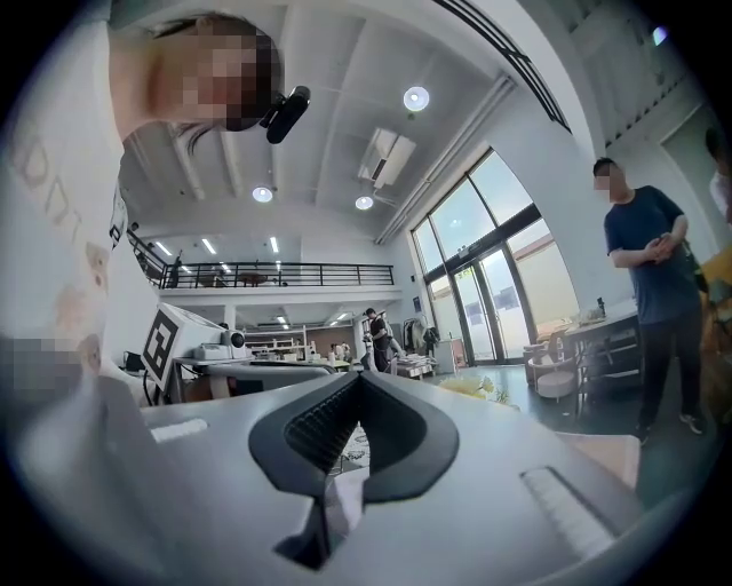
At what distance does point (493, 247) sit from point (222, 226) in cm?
746.7

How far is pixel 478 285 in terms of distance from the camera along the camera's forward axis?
3451 mm

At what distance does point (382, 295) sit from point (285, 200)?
467.1 centimetres

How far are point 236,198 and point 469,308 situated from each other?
7.728m

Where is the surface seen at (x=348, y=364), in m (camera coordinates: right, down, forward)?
(-0.256, 1.316, 2.816)

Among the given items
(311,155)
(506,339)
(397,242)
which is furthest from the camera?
(397,242)

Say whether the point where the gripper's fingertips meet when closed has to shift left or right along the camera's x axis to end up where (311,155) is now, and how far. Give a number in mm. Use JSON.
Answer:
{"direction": "left", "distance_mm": 1429}

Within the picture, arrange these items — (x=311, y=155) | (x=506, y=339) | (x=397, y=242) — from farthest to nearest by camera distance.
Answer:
(x=397, y=242) > (x=311, y=155) > (x=506, y=339)

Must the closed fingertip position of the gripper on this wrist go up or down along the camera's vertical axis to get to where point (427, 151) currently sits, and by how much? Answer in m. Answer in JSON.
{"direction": "up", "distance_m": 3.509}

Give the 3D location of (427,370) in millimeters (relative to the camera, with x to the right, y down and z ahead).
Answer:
(1443, 1858, 3553)

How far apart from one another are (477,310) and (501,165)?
3.188 m

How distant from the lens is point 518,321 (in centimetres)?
258.6

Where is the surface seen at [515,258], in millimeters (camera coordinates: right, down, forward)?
(2893, -568, 2643)

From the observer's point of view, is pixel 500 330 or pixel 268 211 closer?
pixel 500 330

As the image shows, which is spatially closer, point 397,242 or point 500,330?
point 500,330

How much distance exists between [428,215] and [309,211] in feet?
13.113

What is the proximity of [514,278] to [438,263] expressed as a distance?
2122 mm

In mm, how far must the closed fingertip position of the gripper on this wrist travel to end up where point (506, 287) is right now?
3944

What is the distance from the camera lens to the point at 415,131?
3034 mm

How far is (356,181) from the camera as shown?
16.343 ft

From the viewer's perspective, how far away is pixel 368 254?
6238 mm

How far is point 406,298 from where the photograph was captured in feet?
17.875

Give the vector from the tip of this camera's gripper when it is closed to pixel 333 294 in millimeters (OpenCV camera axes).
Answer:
(-871, 147, 4932)

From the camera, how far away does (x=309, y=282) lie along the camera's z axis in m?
5.347

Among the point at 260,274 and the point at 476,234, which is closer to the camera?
the point at 476,234

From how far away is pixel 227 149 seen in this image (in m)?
2.995

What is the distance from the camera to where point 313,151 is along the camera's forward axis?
12.949ft
